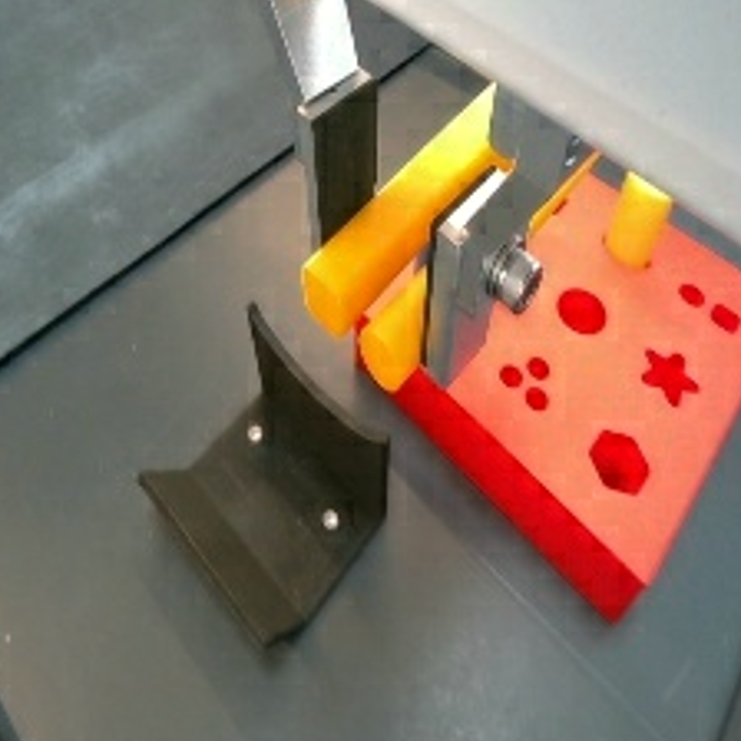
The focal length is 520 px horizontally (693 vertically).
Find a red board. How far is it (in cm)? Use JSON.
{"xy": [593, 418], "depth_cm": 32.9}
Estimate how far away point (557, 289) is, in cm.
38.3
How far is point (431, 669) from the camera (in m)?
0.307
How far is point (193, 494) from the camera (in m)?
0.341
